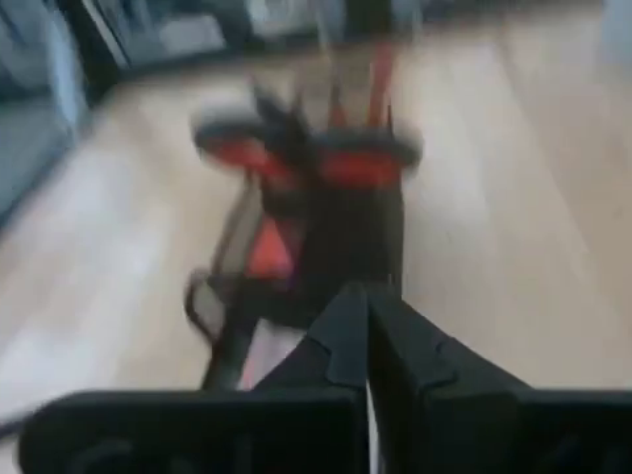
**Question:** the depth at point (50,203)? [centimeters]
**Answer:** around 45.5 centimeters

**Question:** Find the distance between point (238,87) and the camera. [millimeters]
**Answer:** around 563 millimeters

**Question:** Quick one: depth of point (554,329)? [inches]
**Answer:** around 8.8 inches

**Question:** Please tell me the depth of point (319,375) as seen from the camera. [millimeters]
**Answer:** around 61 millimeters

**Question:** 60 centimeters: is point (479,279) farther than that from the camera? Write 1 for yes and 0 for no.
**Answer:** 0

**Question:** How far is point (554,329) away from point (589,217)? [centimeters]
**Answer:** around 9.4 centimeters

